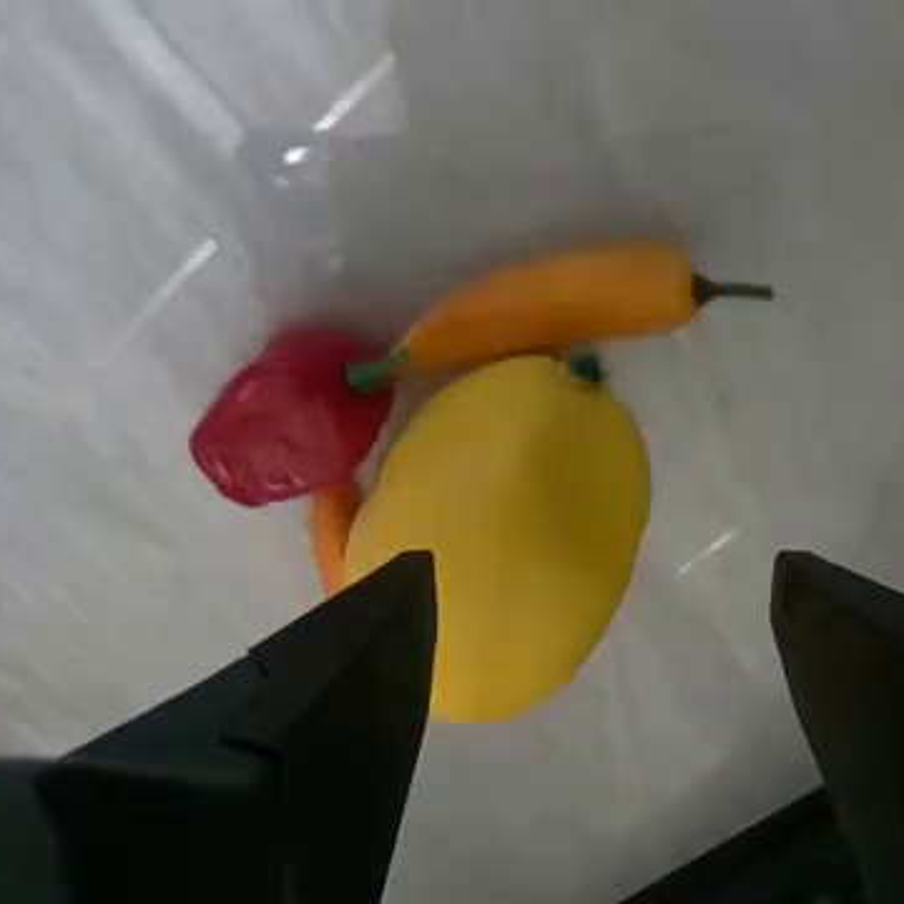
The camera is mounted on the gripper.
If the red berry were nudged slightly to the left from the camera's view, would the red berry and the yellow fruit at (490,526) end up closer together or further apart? Further apart.
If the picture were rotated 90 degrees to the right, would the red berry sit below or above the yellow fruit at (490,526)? Above.
